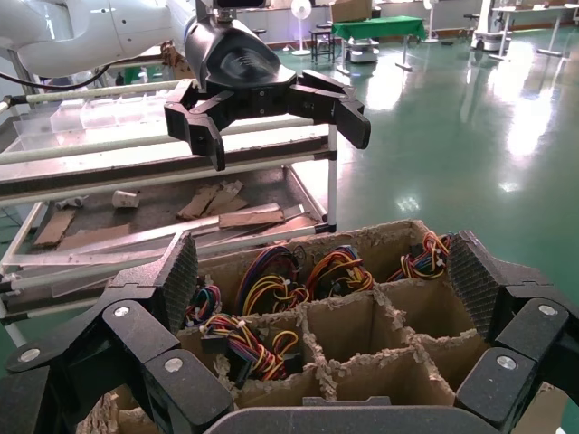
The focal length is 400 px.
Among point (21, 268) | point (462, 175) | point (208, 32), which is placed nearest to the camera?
point (208, 32)

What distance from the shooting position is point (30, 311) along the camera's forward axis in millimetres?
1260

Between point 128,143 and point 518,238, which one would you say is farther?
point 518,238

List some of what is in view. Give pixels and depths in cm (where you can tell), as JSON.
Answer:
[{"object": "divided cardboard box", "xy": [361, 325], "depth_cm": 46.6}, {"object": "metal rack", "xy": [162, 187]}]

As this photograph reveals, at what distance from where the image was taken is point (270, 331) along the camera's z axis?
0.427 metres

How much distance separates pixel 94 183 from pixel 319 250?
0.843 meters

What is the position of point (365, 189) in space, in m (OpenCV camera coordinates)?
(0.564, -0.203, 2.909)

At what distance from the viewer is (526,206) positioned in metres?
2.597

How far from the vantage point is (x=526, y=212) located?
2530 mm

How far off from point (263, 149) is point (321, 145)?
7.09 inches

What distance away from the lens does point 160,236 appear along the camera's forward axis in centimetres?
148.1

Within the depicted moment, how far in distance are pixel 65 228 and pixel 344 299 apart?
4.912ft

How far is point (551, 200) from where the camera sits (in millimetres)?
2647

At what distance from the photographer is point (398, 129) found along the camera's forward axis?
384.5 cm

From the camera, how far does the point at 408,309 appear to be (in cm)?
47.1

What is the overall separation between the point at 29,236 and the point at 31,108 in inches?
21.31

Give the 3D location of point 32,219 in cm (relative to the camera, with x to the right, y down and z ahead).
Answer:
(-103.8, 0.9, 159.5)

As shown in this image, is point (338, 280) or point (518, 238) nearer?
point (338, 280)
